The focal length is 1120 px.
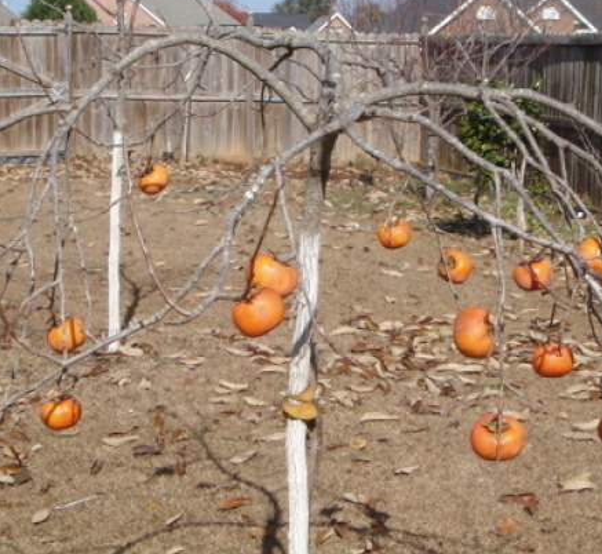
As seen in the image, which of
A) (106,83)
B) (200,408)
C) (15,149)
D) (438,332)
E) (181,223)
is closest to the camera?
(106,83)

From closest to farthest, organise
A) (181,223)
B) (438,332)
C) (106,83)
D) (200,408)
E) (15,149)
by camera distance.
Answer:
(106,83)
(200,408)
(438,332)
(181,223)
(15,149)

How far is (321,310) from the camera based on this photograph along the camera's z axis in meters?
8.15

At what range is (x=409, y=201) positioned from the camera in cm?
1309

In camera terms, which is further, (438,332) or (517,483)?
(438,332)

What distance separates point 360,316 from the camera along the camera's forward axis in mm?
7974

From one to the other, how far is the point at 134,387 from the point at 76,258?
382cm

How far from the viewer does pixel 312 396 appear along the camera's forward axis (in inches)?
110

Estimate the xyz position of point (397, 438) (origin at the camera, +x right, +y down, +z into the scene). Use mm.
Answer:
(495, 832, 5736)

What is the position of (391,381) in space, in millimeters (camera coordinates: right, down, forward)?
(532, 609, 6547)

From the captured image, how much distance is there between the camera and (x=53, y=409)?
9.78 feet

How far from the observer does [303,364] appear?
9.65ft

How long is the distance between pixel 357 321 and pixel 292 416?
16.9ft

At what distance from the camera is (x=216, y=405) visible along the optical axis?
6144mm

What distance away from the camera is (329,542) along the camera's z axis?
460 centimetres

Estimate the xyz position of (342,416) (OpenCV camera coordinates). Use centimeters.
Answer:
(22, 75, 602)

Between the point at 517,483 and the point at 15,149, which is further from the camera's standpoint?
the point at 15,149

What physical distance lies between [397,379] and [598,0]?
2345 cm

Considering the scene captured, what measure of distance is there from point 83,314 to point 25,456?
252cm

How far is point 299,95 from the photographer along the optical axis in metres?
3.21

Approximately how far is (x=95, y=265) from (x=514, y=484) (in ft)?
17.3

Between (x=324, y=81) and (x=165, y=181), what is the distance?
1.19 meters
